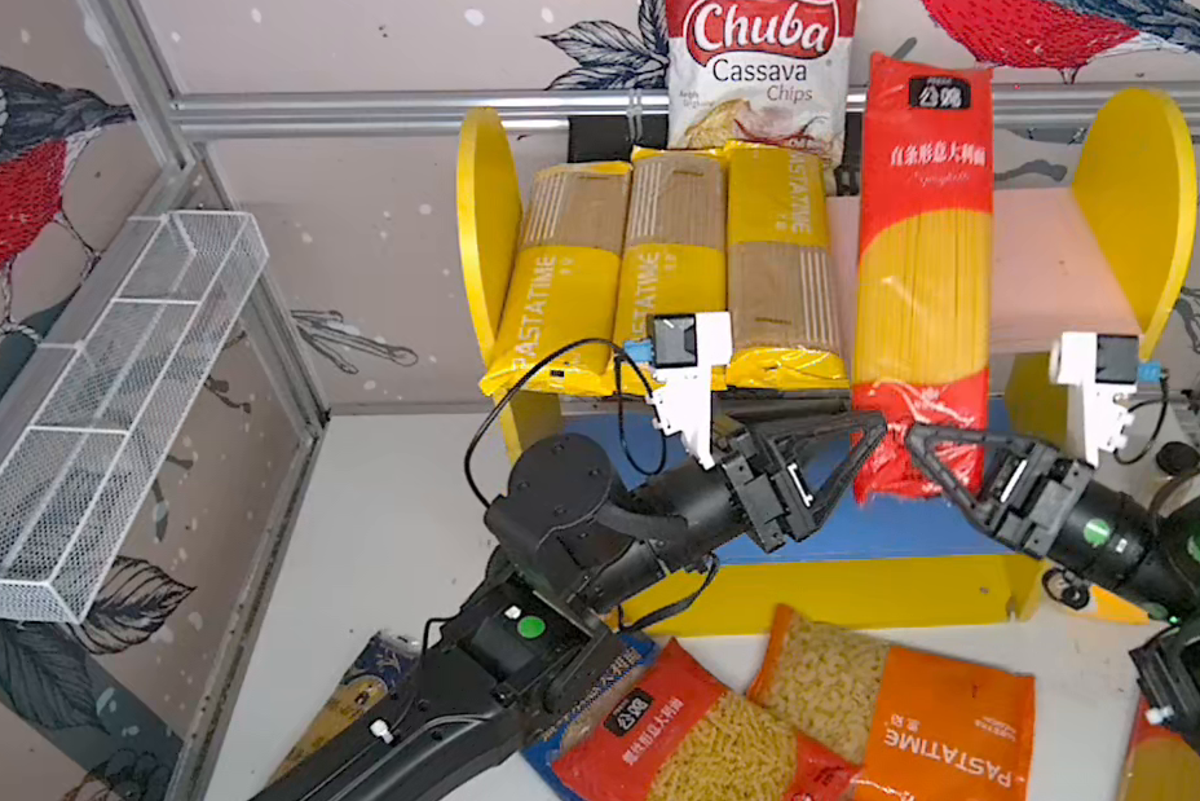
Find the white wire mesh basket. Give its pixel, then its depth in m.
(170, 313), 0.901 m
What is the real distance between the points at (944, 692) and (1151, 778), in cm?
20.4
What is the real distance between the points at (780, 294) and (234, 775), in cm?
70.8
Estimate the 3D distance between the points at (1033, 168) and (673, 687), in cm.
67.9
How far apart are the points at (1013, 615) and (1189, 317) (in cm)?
47.6
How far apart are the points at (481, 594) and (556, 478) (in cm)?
11.2
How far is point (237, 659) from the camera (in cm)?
105.8
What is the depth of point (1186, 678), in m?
0.546
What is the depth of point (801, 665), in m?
0.946
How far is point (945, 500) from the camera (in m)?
0.601
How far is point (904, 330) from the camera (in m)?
0.596
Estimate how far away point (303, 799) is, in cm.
44.8
